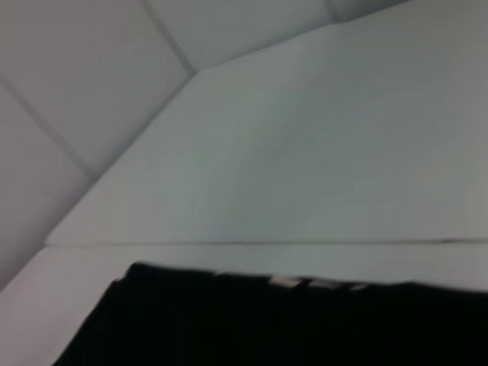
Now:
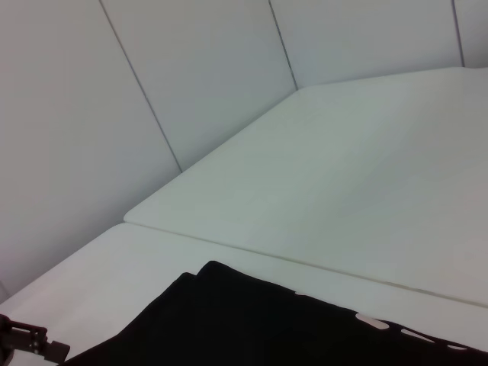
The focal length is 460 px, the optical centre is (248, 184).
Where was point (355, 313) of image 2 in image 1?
[269, 278]
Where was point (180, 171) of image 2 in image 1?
[93, 180]
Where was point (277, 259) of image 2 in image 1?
[196, 246]
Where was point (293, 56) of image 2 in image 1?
[183, 40]
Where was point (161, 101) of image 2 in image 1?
[54, 113]
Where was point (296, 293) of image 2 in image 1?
[216, 273]
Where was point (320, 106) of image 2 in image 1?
[219, 85]
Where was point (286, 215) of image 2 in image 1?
[199, 201]
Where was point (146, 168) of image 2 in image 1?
[55, 185]
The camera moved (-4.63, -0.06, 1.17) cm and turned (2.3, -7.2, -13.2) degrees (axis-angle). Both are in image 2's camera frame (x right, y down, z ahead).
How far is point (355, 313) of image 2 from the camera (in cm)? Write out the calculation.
In image 1: (269, 278)
Lens distortion: small
With the camera's turn undone = (269, 278) rotated by (-2.3, 7.2, 13.2) degrees = (303, 307)
Shift in x = 303 - 355 = -52 px
Pixels from centre = 303 - 248 = 55 px
Depth = (focal length * move right - pixels from centre * move ahead) / shift = (460 * (-4.63) - 55 * 1.17) / (-52) = (-2129.8 - 64.35) / (-52) = -2194.15 / (-52) = 42.2 cm
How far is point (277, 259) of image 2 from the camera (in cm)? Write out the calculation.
In image 1: (196, 246)
Lens distortion: small
With the camera's turn undone = (196, 246) rotated by (-2.3, 7.2, 13.2) degrees = (239, 257)
Shift in x = 239 - 277 = -38 px
Pixels from centre = 239 - 248 = -9 px
Depth = (focal length * move right - pixels from centre * move ahead) / shift = (460 * (-4.63) - (-9) * 1.17) / (-38) = (-2129.8 - (-10.53)) / (-38) = -2119.27 / (-38) = 55.8 cm
